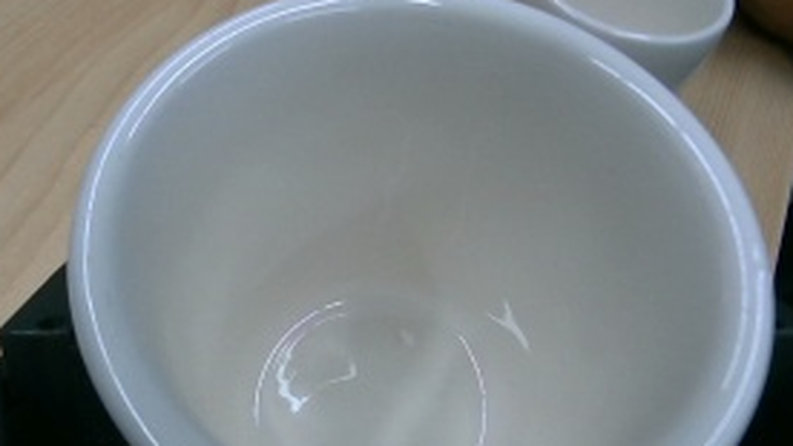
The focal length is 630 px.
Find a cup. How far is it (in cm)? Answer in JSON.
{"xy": [420, 266], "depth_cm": 11.9}
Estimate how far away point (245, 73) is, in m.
0.091
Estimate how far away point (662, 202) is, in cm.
8.5
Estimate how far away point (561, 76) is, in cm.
9.2
